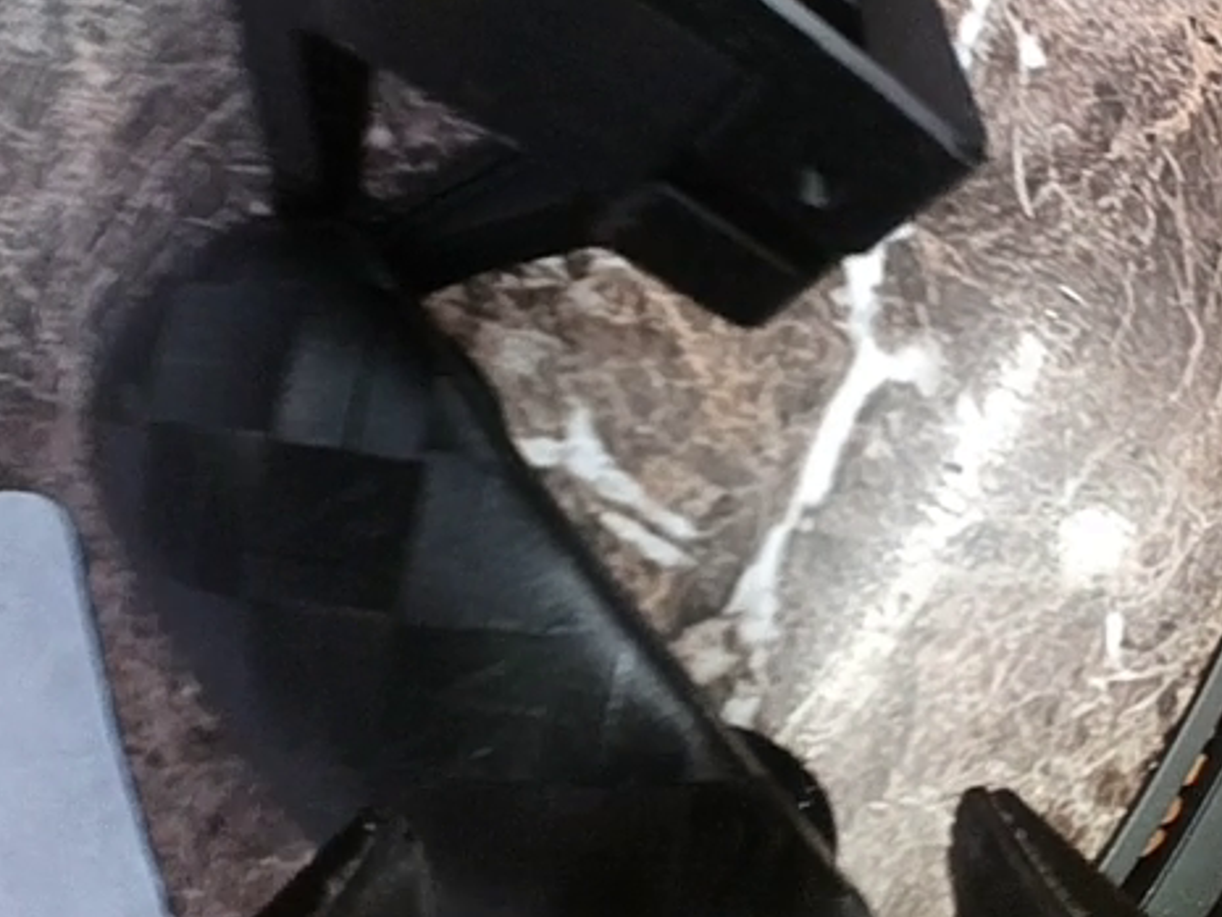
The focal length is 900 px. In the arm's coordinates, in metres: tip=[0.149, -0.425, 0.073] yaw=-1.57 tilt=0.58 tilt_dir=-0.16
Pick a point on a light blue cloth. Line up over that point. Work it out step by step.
Light blue cloth: pixel (1, 852)
Going straight down, the gripper lands at: (679, 803)
Error right in the image ≈ -0.140 m
Error up in the image ≈ -0.039 m
Image right, in the arm's axes = (cos(yaw), sin(yaw)) = (cos(-1.57), sin(-1.57)) = (0.001, -1.000)
Image up, in the arm's axes = (-sin(yaw), cos(yaw)) = (1.000, 0.001)
Move = error right × image right + error up × image up = -0.140 × (0.001, -1.000) + (-0.039) × (1.000, 0.001) = (-0.039, 0.140) m
New position = tip + move = (0.149, -0.425) + (-0.039, 0.140) = (0.110, -0.285) m
Distance to move = √((-0.039)² + 0.140²) = 0.145 m
Lined up already (within 0.02 m)? 0.145 ≥ 0.02, so no
